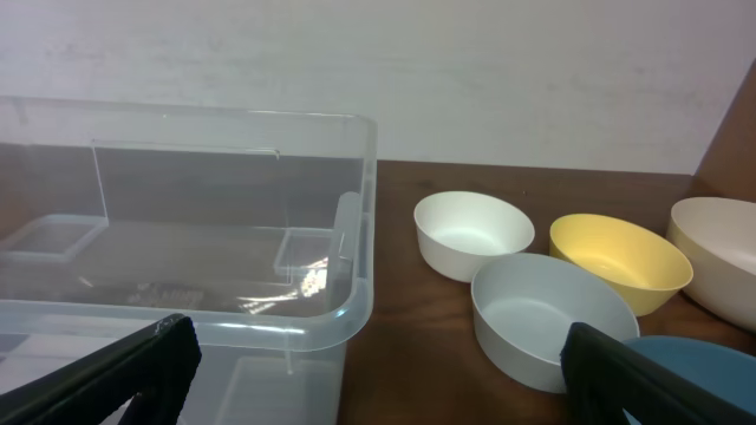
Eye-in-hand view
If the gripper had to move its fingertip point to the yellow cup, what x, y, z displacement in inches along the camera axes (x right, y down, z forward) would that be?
9.9, 0.3, 11.6

